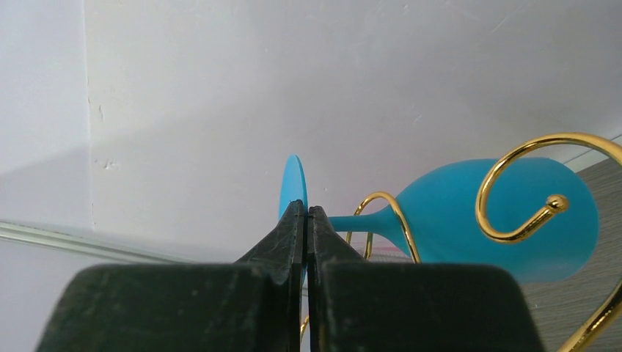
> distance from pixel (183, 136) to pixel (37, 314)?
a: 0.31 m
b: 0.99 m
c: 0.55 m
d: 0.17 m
c: 0.55 m
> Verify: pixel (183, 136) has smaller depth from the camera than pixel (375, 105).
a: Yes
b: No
b: No
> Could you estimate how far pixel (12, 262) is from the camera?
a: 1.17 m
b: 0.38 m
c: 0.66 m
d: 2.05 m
c: 0.66 m
